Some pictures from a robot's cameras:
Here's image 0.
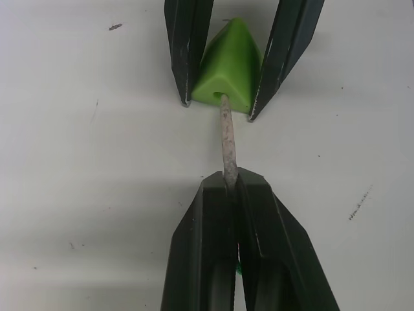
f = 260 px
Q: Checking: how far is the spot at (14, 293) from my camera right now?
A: 10.1 centimeters.
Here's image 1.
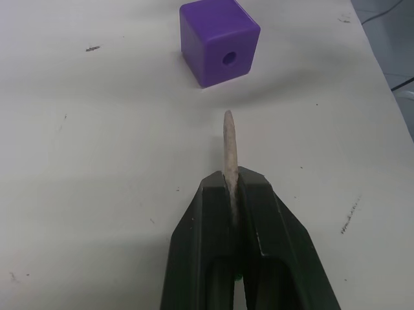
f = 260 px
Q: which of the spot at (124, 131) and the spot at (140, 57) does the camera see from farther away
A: The spot at (140, 57).
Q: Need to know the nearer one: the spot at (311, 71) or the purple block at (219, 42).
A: The purple block at (219, 42).
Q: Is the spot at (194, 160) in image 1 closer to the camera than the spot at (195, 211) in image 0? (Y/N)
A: N.
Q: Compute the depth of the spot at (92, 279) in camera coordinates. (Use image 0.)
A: 10.2 centimeters.
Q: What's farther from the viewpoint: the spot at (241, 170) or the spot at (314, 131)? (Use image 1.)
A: The spot at (314, 131).
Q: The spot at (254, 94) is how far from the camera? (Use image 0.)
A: 11.2 centimeters.
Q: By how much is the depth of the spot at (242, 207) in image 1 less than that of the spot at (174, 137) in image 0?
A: 4.4 centimeters.
